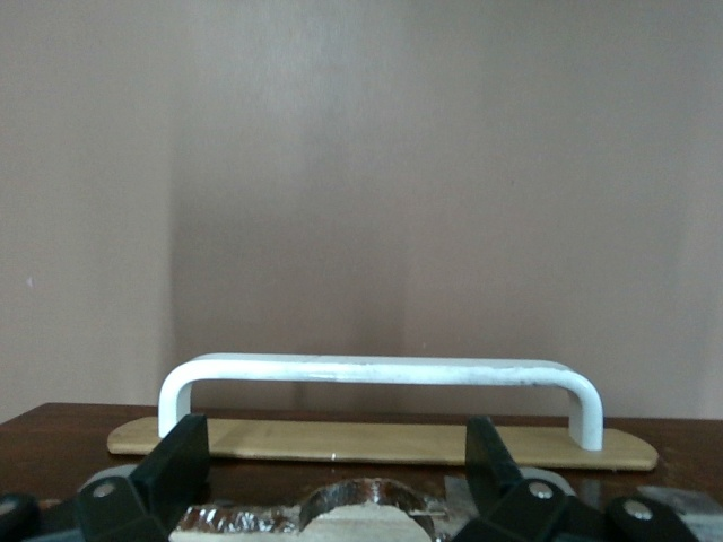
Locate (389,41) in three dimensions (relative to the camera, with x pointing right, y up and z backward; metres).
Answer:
(0.016, 0.155, -0.287)

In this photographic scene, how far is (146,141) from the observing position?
30.1 cm

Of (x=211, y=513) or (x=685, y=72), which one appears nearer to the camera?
(x=211, y=513)

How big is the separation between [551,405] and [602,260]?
11.0 cm

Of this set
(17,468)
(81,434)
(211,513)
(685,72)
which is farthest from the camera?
(685,72)

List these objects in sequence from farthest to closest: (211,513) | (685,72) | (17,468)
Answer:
(685,72), (17,468), (211,513)

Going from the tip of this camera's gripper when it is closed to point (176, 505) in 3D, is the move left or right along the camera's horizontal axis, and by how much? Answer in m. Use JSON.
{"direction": "left", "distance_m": 0.044}

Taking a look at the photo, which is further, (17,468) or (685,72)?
(685,72)

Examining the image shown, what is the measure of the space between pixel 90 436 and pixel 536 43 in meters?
0.334

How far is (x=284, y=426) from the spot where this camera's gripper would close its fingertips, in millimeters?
29

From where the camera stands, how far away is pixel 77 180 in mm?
307

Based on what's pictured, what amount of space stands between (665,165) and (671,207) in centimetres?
2.8

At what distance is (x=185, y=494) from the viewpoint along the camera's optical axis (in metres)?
0.132

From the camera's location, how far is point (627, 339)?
307 mm

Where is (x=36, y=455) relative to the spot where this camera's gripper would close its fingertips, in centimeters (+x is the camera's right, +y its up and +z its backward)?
(-12.2, -1.0, -1.0)

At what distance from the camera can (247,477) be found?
6.08 inches

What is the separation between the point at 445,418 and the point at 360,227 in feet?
0.495

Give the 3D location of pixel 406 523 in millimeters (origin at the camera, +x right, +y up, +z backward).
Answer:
(13, -76, -133)

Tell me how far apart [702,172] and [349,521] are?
31.4cm

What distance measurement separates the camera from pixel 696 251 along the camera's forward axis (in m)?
0.297

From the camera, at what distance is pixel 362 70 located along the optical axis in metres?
0.290

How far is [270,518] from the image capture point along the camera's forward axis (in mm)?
132

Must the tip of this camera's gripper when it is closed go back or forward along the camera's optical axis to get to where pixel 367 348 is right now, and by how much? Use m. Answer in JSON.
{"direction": "forward", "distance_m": 0.150}

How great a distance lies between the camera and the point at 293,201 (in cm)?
30.3

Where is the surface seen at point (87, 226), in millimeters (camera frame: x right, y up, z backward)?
(-198, 35, -311)

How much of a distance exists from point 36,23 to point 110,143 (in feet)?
0.296
